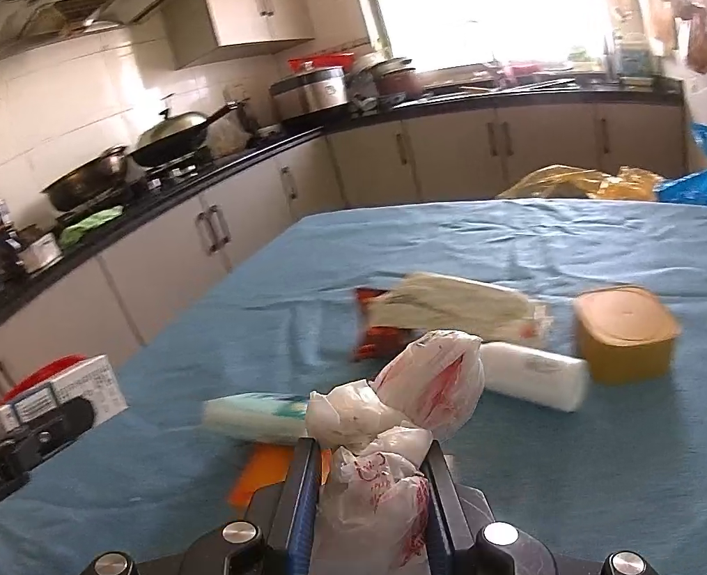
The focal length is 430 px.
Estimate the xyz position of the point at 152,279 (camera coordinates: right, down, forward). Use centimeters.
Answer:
(-55.0, -3.3, 108.6)

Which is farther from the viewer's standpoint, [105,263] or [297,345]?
[105,263]

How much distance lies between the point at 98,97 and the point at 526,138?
1.65 m

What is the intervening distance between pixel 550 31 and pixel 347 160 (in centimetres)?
117.7

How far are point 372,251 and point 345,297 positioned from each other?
10.1 cm

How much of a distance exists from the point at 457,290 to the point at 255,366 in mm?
170

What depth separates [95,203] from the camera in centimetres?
118.0

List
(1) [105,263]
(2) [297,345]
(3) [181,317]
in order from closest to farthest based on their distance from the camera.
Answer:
(2) [297,345]
(3) [181,317]
(1) [105,263]

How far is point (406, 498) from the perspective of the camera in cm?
9.3

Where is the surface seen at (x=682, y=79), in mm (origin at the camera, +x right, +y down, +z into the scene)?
(1083, -751, 993)

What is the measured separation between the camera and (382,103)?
1.85 meters

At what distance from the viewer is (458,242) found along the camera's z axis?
459mm

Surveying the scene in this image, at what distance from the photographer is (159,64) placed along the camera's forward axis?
1607 millimetres

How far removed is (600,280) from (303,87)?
1.67 meters

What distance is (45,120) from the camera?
1.18 meters

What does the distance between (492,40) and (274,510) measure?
2.22m

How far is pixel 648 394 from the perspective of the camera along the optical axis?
0.673 ft

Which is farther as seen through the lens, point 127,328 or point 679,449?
point 127,328

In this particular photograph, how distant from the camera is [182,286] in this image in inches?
46.18

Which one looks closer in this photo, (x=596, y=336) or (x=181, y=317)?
(x=596, y=336)

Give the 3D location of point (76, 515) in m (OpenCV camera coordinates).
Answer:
(-0.195, 0.150, 0.219)

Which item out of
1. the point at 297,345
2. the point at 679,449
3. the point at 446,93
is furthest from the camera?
the point at 446,93

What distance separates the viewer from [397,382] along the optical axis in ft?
0.41
